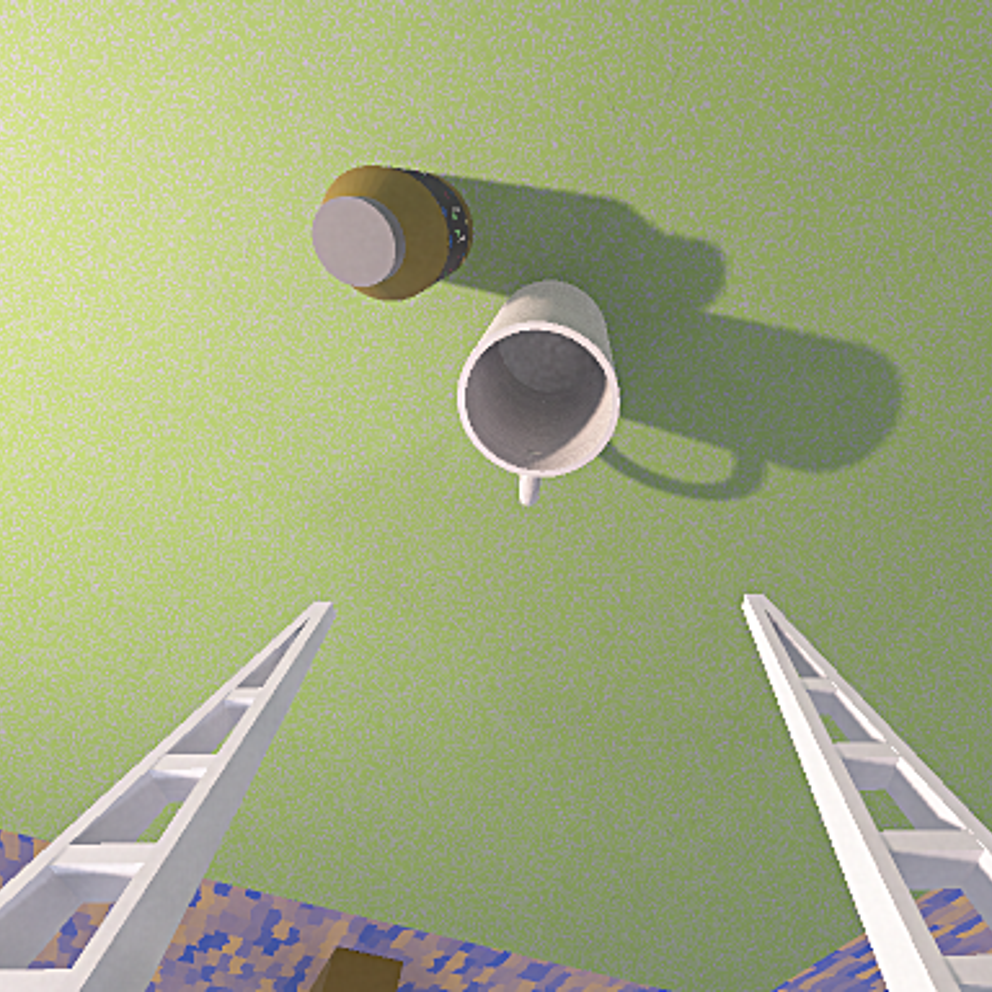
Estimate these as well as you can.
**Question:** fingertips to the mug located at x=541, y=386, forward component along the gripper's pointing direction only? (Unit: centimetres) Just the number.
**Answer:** 21.4

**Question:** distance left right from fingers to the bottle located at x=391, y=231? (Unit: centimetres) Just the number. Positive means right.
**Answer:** -5.6

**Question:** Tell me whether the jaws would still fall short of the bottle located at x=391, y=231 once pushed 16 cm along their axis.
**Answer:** Nope

